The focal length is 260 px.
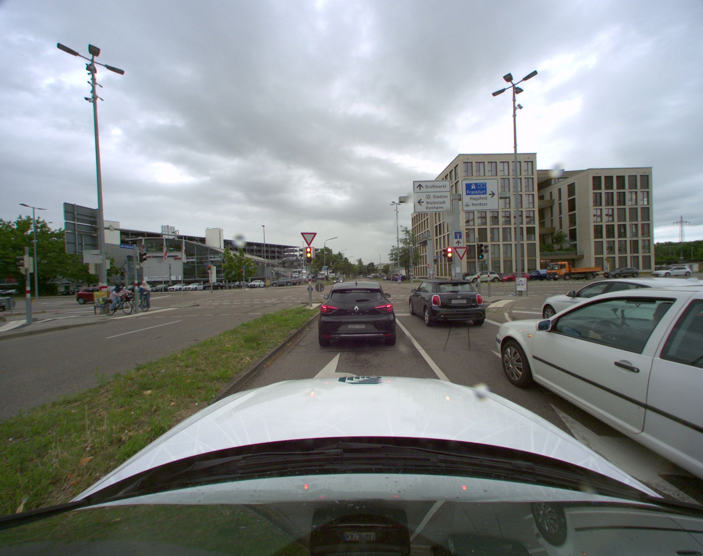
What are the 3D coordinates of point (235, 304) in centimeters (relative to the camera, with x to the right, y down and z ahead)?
(-802, 183, 1745)

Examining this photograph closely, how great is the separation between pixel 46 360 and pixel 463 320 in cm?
1042

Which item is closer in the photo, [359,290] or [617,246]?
[359,290]

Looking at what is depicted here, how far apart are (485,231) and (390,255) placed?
816 inches

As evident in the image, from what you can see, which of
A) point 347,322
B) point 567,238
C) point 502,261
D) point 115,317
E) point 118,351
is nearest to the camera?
point 347,322

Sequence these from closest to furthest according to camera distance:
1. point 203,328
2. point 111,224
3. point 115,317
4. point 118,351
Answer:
point 118,351, point 203,328, point 115,317, point 111,224

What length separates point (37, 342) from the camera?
7161mm

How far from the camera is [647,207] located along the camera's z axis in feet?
190

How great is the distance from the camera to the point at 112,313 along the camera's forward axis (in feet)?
44.1

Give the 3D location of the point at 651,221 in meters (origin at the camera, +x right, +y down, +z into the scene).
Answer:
(64.89, -11.79, 57.82)

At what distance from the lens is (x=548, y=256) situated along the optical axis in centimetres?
5856

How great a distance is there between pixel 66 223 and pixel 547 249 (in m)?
78.1

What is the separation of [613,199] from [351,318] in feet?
259

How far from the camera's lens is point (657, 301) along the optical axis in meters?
2.05

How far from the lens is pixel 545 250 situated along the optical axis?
5959 cm

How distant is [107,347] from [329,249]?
1994 inches

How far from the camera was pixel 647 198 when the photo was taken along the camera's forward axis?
5871 cm

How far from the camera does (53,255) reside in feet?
132

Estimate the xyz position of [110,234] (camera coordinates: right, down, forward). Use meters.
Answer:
(-15.85, -2.69, 16.97)

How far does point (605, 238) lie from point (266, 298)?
2833 inches

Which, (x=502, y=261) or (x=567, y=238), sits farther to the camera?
(x=567, y=238)

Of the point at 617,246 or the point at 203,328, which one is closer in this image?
the point at 203,328

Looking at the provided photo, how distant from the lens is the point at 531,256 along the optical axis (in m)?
56.7
